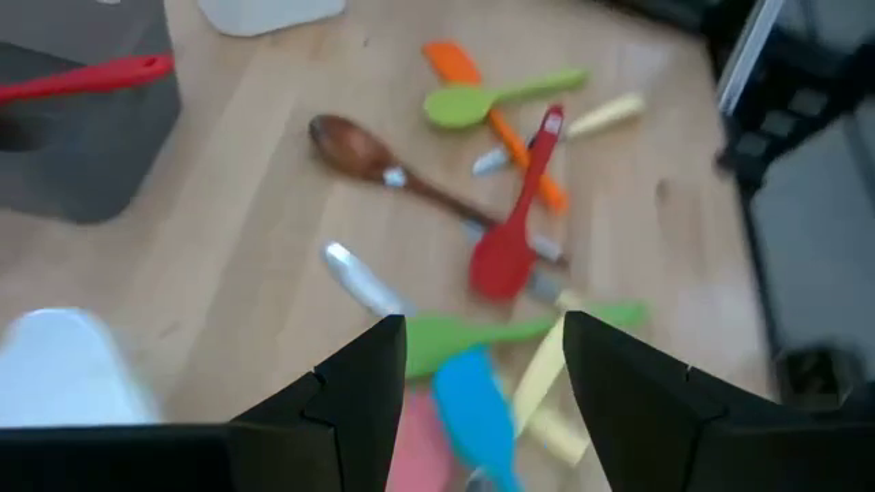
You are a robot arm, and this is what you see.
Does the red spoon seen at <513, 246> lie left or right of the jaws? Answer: I'd say right.
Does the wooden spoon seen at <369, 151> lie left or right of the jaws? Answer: I'd say left.
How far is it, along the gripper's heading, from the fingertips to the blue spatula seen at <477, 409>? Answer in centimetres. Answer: Estimated 11 cm.
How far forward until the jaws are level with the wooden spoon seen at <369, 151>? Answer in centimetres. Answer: 25 cm.
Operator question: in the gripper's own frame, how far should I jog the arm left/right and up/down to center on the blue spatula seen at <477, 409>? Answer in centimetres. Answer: Move 1 cm right and 11 cm down.
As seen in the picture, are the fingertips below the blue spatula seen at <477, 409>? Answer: No.
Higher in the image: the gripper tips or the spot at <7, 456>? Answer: The gripper tips are higher in the image.
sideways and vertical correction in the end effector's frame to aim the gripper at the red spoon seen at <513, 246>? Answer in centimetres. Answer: Move 4 cm right and 5 cm down.
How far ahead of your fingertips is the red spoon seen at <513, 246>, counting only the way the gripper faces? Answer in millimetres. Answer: Approximately 207 mm.
